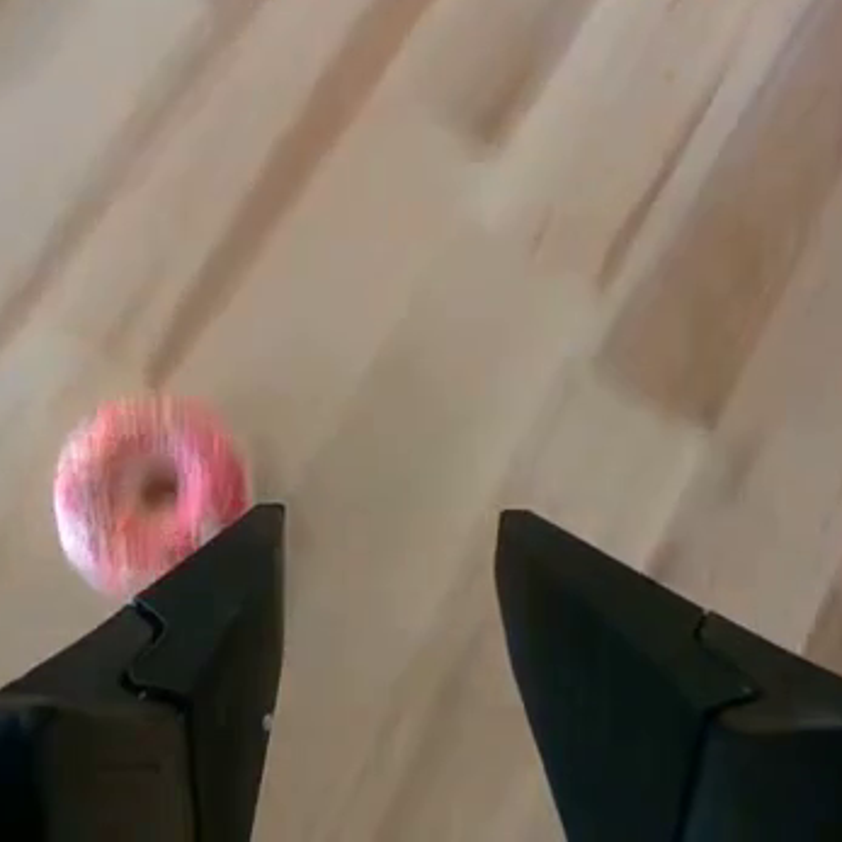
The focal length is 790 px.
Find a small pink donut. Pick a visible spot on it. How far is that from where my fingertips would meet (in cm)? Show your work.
Where the fingertips would meet: pixel (408, 549), depth: about 11.0 cm
Small pink donut: pixel (149, 474), depth: about 21.0 cm
Ahead = object depth - fingertip depth = 21.0 - 11.0 = 10.0 cm
Right of the fingertips: about -6.0 cm
Down from the fingertips: about -0.2 cm
Distance = sqrt(ahead^2 + right^2 + down^2) = sqrt(10.0^2 + (-6.0)^2 + (-0.2)^2) = 11.7 cm
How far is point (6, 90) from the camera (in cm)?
26.7
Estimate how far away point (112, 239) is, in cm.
25.1
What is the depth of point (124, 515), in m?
0.204
